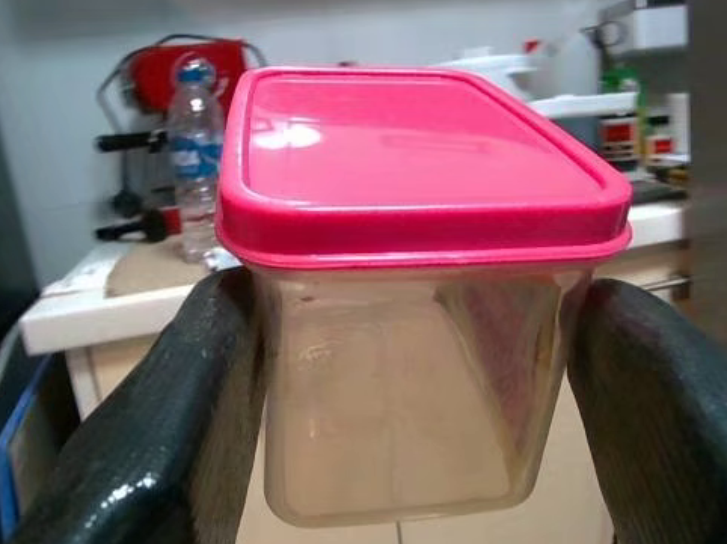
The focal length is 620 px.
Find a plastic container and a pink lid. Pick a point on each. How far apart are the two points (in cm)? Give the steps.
Plastic container: pixel (423, 228), depth ~ 8.2 cm
Pink lid: pixel (356, 168), depth ~ 9.6 cm
Difference across the image ~ 1.3 cm
Depth difference = 9.6 - 8.2 = 1.4 cm
Distance = sqrt(difference across the image**2 + depth difference**2) = sqrt(1.3**2 + 1.4**2) = 1.9 cm
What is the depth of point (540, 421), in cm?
11.1
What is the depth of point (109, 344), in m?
0.61
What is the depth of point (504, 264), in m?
0.08
